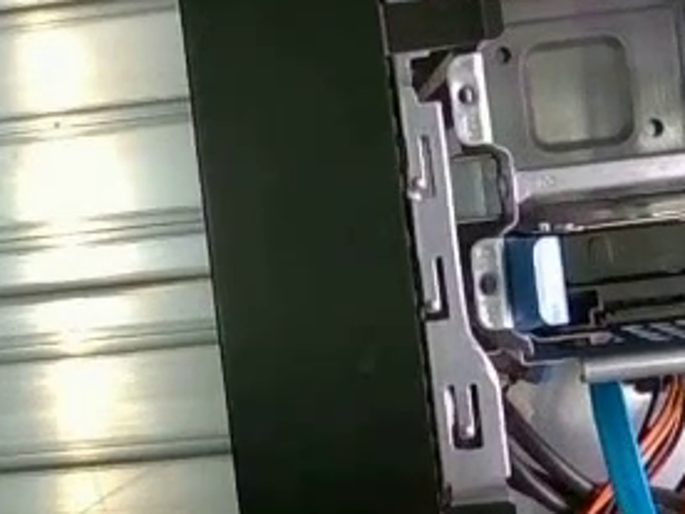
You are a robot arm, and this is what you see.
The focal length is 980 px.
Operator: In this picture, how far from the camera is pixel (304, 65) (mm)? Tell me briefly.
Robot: Roughly 174 millimetres.
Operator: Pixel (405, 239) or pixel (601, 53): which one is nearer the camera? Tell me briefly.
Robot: pixel (405, 239)
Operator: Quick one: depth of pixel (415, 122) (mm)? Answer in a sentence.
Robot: I'd say 180 millimetres.
